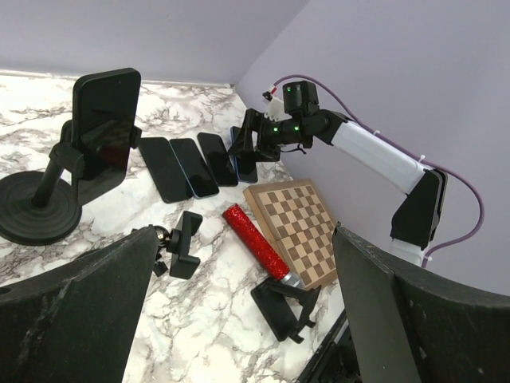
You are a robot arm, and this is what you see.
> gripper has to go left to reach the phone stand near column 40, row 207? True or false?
true
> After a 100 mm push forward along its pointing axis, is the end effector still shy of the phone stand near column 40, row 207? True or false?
true
